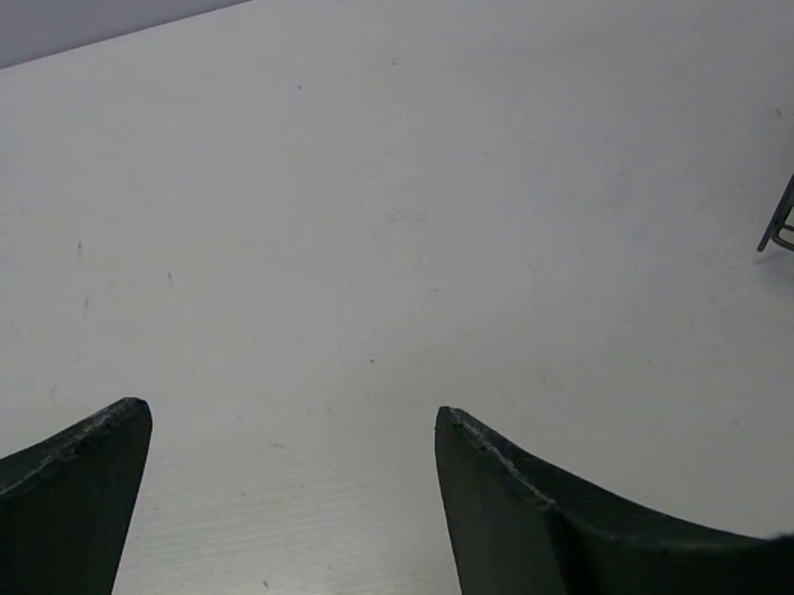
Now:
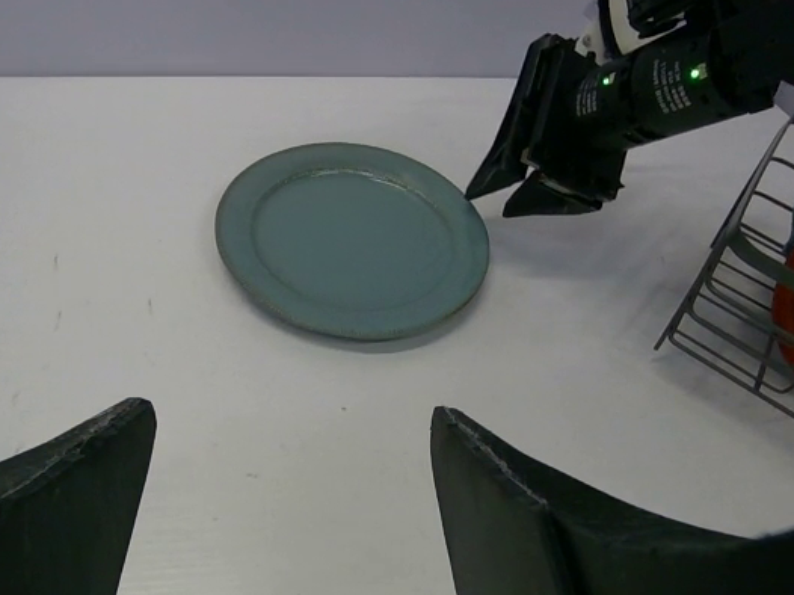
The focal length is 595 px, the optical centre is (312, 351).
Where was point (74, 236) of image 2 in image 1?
[97, 216]
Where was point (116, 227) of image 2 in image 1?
[136, 199]
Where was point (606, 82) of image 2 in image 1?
moved
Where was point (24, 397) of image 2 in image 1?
[62, 389]
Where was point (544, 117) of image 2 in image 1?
moved
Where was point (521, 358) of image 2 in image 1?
[583, 276]
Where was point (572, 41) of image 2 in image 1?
moved
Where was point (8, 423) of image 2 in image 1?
[49, 416]
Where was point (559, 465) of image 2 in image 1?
[631, 400]
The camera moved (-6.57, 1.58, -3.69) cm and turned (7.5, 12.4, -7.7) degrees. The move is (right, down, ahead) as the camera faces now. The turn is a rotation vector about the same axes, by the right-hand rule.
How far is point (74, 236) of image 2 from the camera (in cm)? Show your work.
Match in image 1: (97, 216)
Lens distortion: small
With the camera's turn undone = (97, 216) rotated by (-7.5, -12.4, 7.7) degrees = (-38, 247)
Disparity in x = -38 − 74 = -112 px
Pixels from centre = -38 − 312 = -350 px
Depth = (focal length × move right − pixels from centre × move ahead) / disparity = (595 × (-6.57) − (-350) × (-3.69)) / (-112) = (-3909.15 − 1291.5) / (-112) = -5200.65 / (-112) = 46.4 cm
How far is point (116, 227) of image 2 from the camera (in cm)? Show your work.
Match in image 1: (136, 199)
Lens distortion: small
With the camera's turn undone = (136, 199) rotated by (-7.5, -12.4, 7.7) degrees = (11, 238)
Disparity in x = 11 − 116 = -105 px
Pixels from centre = 11 − 312 = -301 px
Depth = (focal length × move right − pixels from centre × move ahead) / disparity = (595 × (-6.57) − (-301) × (-3.69)) / (-105) = (-3909.15 − 1110.69) / (-105) = -5019.84 / (-105) = 47.8 cm
